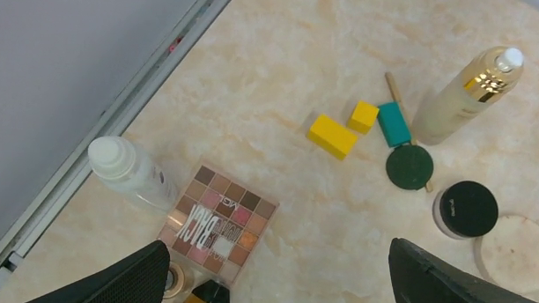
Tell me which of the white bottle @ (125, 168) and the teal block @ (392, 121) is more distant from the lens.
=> Measured from the camera, the farther of the white bottle @ (125, 168) and the teal block @ (392, 121) is the teal block.
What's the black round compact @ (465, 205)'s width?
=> The breadth of the black round compact @ (465, 205) is about 67 mm.
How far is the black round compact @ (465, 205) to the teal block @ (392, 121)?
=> Between the black round compact @ (465, 205) and the teal block @ (392, 121), the distance is 123 mm.
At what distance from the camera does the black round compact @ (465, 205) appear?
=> The depth of the black round compact @ (465, 205) is 409 mm.
